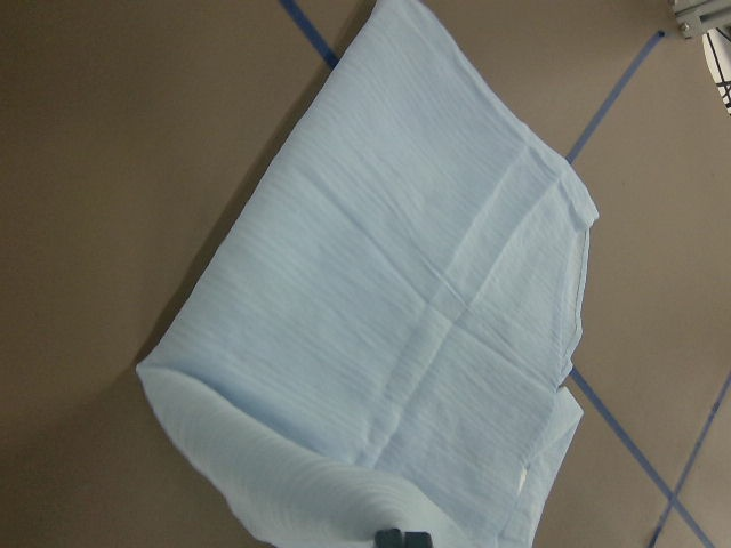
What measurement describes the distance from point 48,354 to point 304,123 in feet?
0.702

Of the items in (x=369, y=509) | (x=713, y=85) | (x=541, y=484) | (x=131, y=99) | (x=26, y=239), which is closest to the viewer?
(x=369, y=509)

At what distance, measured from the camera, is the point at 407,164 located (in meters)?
0.414

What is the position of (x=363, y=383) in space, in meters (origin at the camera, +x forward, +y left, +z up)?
(0.402, 0.002, -0.080)

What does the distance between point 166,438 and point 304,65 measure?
26.4 centimetres

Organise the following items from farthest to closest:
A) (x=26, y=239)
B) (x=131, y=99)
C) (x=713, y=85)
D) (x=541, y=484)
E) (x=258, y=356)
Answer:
(x=713, y=85) → (x=541, y=484) → (x=258, y=356) → (x=131, y=99) → (x=26, y=239)

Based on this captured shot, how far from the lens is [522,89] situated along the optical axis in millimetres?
476

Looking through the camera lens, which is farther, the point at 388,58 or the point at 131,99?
the point at 388,58

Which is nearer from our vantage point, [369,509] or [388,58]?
[369,509]

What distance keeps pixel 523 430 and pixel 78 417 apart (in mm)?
369

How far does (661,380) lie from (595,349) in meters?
0.123

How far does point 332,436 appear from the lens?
39.0 centimetres

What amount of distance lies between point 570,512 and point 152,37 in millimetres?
548

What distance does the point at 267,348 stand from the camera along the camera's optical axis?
1.192 ft

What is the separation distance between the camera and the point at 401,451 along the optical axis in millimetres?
423

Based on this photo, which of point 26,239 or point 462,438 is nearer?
point 26,239

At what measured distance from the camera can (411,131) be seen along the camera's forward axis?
0.416m

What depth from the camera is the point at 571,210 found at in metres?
0.513

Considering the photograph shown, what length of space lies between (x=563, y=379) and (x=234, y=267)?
0.339 m

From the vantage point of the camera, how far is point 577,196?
518mm

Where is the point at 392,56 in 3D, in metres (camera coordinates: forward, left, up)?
(0.403, -0.020, 0.167)

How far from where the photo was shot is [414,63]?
41.4cm

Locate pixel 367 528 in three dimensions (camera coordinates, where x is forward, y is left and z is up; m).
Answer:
(0.188, 0.000, -0.089)
